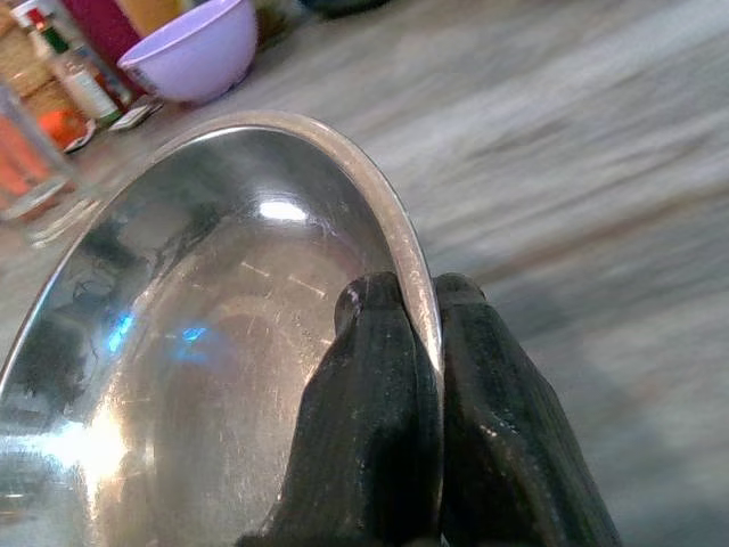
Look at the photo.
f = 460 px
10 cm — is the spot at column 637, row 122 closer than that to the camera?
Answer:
No.
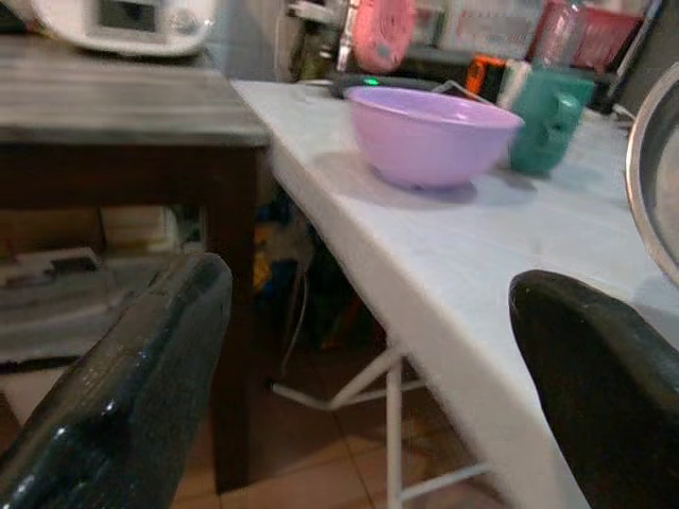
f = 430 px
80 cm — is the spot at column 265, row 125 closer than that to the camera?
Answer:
Yes.
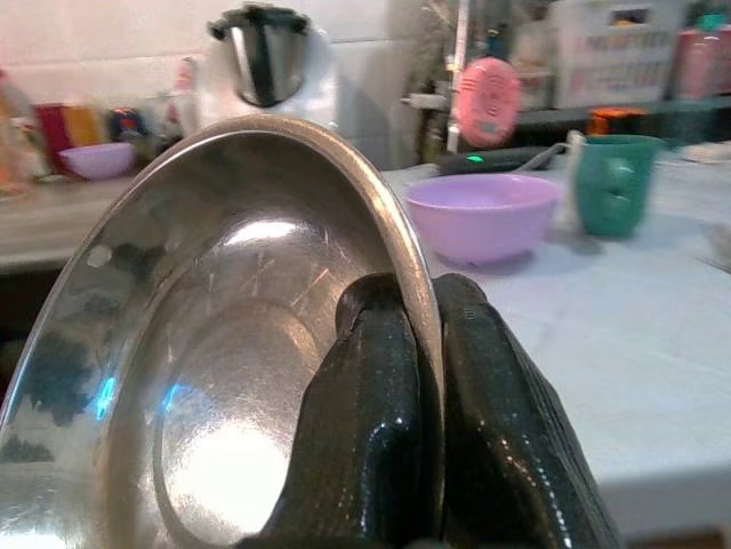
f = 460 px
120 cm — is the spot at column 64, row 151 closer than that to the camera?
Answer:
Yes.
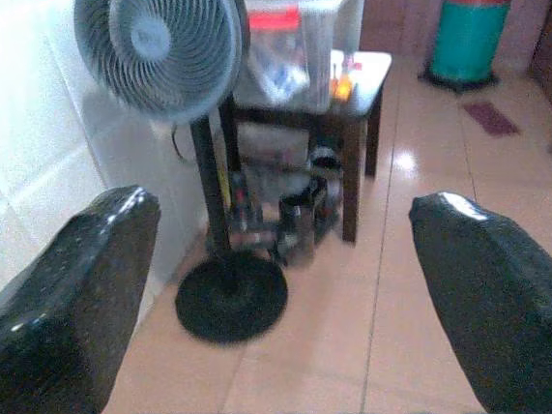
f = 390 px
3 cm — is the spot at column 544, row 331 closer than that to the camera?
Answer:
No.
